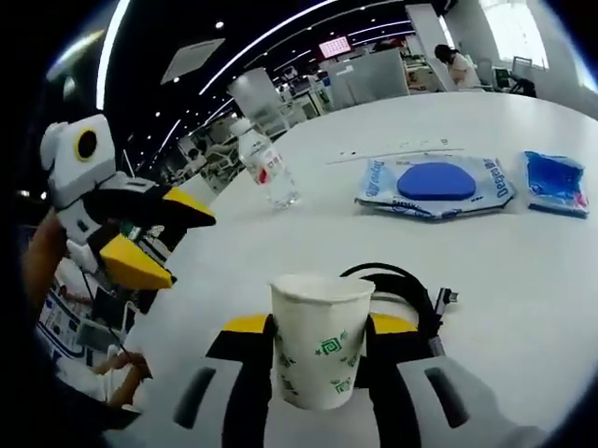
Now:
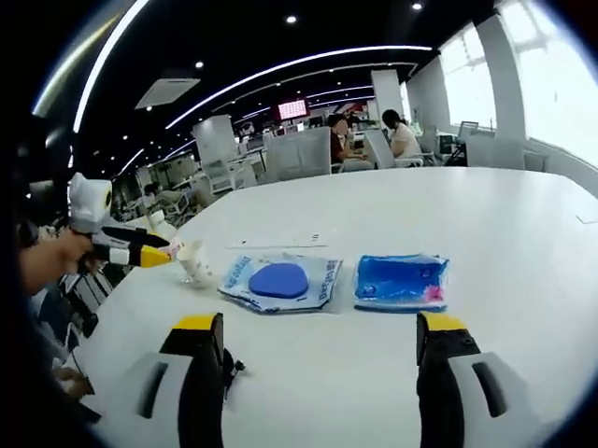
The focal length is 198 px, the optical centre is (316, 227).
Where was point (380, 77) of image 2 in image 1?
[417, 11]
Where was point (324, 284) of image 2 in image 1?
[497, 180]
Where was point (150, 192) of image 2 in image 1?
[197, 155]
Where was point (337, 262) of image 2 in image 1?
[493, 161]
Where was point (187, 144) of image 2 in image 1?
[225, 104]
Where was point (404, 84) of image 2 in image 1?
[441, 18]
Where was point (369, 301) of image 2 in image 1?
[544, 200]
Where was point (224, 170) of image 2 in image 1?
[274, 115]
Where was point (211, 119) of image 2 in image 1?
[246, 75]
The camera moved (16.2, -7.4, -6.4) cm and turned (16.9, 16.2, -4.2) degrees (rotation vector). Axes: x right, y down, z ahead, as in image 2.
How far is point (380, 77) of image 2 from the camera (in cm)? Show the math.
Same point in image 1: (417, 11)
Lens distortion: too large to triangulate
Depth: about 412.4 cm
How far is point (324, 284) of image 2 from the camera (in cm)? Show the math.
Same point in image 1: (497, 180)
Lens distortion: too large to triangulate
Depth: about 30.1 cm
